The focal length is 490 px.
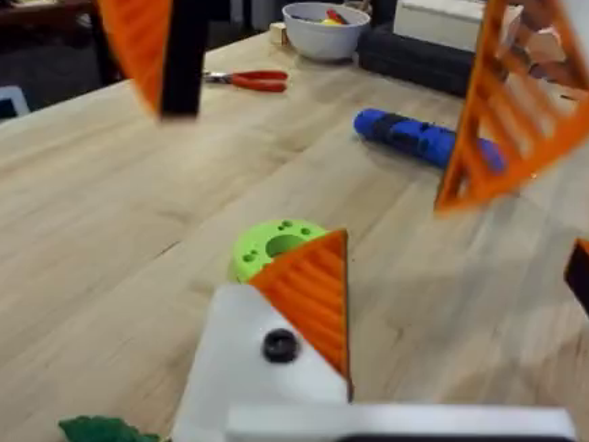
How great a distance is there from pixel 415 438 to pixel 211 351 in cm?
5.9

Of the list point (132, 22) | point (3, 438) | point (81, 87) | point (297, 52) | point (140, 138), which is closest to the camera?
point (132, 22)

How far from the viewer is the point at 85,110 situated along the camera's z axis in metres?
0.66

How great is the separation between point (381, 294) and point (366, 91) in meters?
0.46

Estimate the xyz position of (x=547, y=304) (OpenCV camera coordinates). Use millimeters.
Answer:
(215, 71, 400)

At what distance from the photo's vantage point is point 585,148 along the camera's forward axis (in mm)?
649

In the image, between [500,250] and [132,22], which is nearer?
[132,22]

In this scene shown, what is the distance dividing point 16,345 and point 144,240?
130mm

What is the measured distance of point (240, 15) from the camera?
297.8 centimetres

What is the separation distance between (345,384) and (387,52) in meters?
0.77

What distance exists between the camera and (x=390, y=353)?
35.4 centimetres

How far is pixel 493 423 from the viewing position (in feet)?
0.32

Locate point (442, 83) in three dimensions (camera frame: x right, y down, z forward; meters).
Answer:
(0.239, -0.222, 0.781)

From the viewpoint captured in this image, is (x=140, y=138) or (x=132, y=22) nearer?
(x=132, y=22)

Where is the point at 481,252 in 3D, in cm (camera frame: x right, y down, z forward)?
(17.7, 3.0, 45.3)

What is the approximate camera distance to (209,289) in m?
0.40

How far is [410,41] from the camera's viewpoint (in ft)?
2.64

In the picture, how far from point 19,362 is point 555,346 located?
382mm

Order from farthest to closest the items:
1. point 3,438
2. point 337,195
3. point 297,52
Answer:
1. point 297,52
2. point 337,195
3. point 3,438

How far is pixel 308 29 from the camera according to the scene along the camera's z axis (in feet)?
2.67

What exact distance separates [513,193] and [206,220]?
34.1cm

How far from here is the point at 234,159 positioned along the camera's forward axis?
57.5 centimetres

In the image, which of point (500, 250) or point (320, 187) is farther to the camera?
point (320, 187)
